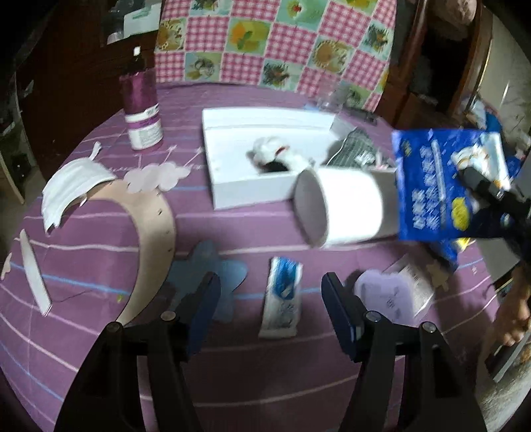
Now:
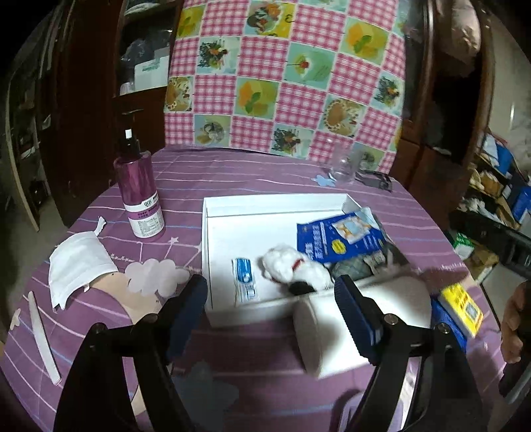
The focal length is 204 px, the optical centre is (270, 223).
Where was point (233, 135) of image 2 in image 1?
[224, 70]
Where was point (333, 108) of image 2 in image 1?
[322, 47]
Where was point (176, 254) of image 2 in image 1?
[175, 158]
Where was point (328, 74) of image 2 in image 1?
[319, 18]
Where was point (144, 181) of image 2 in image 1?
[148, 91]
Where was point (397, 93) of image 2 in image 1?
[386, 41]
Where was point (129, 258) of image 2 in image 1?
[128, 167]
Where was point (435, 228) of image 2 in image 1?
hidden
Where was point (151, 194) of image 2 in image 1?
[154, 104]
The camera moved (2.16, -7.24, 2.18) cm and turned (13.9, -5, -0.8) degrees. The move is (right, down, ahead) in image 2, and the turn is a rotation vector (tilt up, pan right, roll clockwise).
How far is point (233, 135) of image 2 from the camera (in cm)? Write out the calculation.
Same point in image 1: (224, 70)
Lens distortion: too large to triangulate
Depth: about 57.2 cm
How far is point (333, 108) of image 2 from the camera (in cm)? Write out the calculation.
Same point in image 1: (322, 47)
Lens distortion: too large to triangulate
Depth: about 47.6 cm
